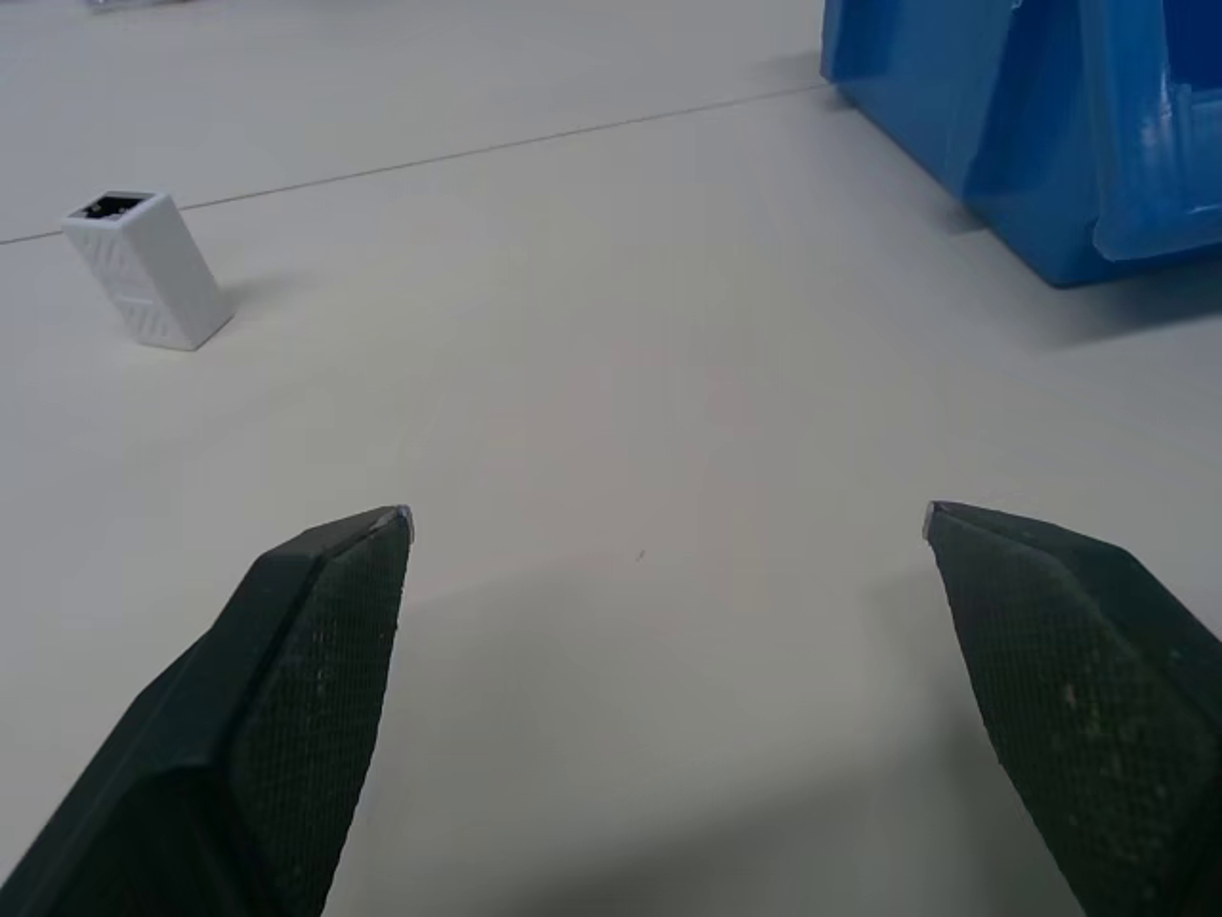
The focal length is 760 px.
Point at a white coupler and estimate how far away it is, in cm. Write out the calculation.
Position in the image: (144, 272)
Edge pixels: (109, 297), (194, 240)
Span in the image = √((194 − 109)² + (297 − 240)²) = 102 px
Physical span ≈ 2.5 cm
Depth = focal length × physical span / span in the image = 760 × 2.5 / 102 = 18.6 cm
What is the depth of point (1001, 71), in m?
0.162
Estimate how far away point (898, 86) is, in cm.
22.2
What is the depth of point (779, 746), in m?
0.106
